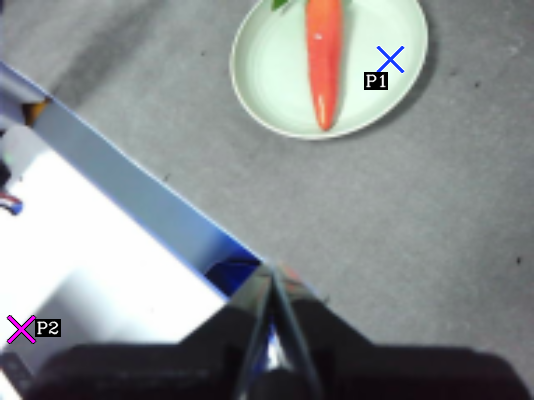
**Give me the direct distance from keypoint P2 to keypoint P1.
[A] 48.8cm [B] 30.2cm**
[A]

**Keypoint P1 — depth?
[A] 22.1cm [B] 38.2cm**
[B]

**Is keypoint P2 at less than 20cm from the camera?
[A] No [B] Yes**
[A]

